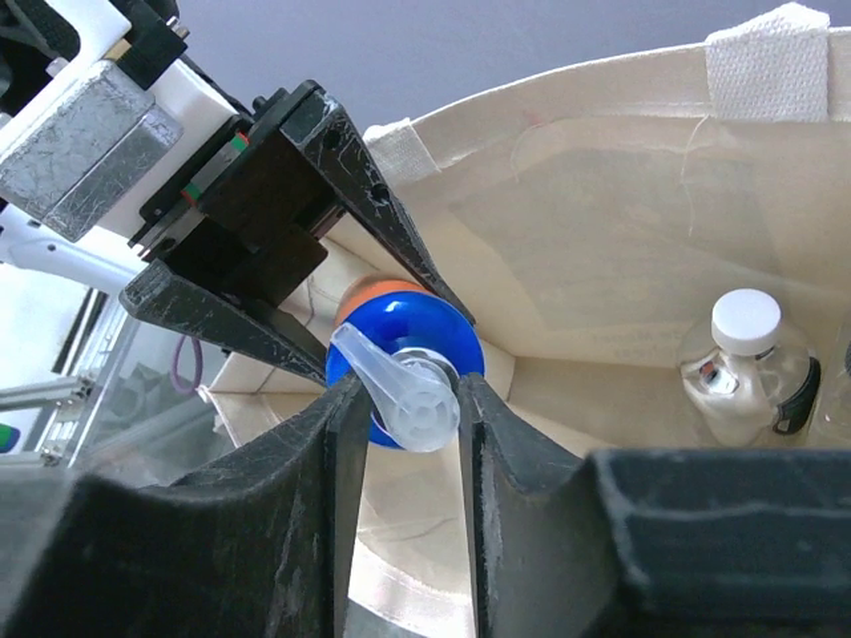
> Is the gripper going to be short of the bag near <592, 200> even after moving 0.1 m in the direction it points? Yes or no?
yes
> If you want to line up with the white cap near <746, 315>, is it a left or a right move?
The white cap near <746, 315> lies to the gripper's right.
> Moving forward 0.1 m along where it's aimed, does the hand stay short of the white cap near <746, 315>? Yes or no?
no
> side-to-side offset of the bag near <592, 200> from fingertips
No need to be exact.
In the left-right direction, the bag near <592, 200> is displaced from the claw by 0.09 m right.
